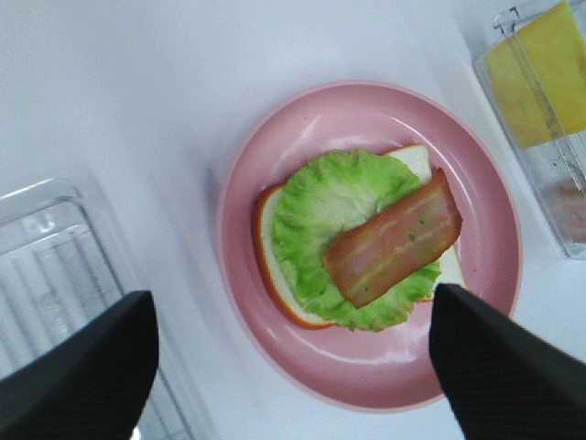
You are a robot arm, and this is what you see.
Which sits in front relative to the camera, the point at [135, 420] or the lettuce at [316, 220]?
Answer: The point at [135, 420], by the look of it.
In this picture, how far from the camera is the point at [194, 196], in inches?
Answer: Roughly 11.5 inches from the viewpoint.
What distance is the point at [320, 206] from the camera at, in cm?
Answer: 28.5 centimetres.
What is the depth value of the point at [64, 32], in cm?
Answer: Roughly 28.5 centimetres from the viewpoint.
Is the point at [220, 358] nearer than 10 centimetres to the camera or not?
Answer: no
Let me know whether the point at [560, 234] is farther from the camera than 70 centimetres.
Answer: no
